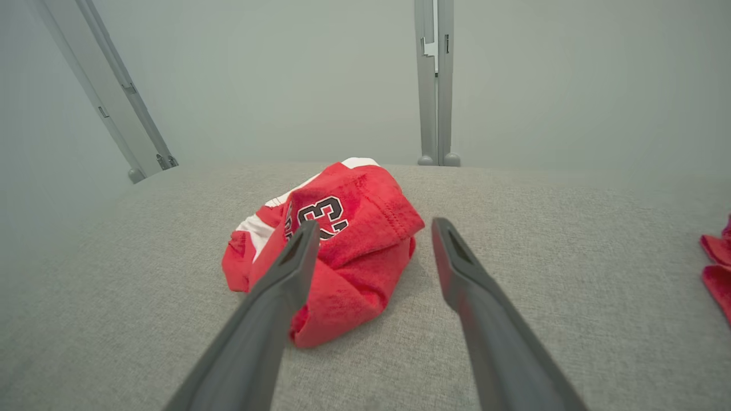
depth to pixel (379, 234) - 18 centimeters.
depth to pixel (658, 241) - 22 centimeters.
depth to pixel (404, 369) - 17 centimeters.
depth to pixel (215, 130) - 93 centimeters.
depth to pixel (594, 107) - 54 centimeters.
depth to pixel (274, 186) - 40 centimeters.
